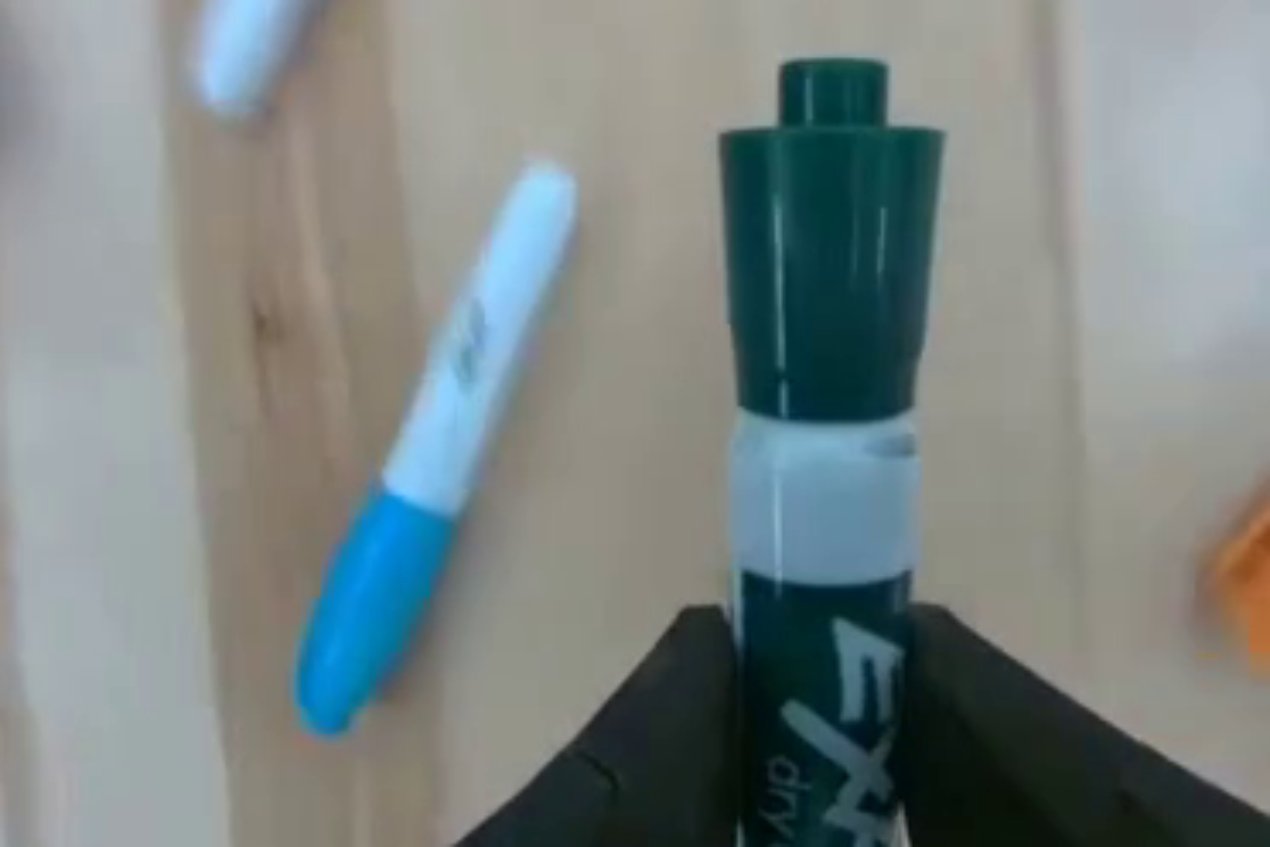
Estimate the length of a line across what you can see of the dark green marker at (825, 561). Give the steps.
Actual span ≈ 1.5 cm
Endpoints: (735, 561), (913, 561)
Span in pixels = 913 - 735 = 178 px
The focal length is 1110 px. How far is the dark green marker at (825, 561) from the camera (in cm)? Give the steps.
Distance = focal length × actual span / span in pixels = 1110 × 1.5 / 178 = 9.4 cm
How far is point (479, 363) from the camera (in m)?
0.157
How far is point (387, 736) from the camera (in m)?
0.172
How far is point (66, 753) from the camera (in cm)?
18.3
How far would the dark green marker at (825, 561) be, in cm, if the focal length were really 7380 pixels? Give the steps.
Distance = focal length × actual span / span in pixels = 7380 × 1.5 / 178 = 62.2 cm
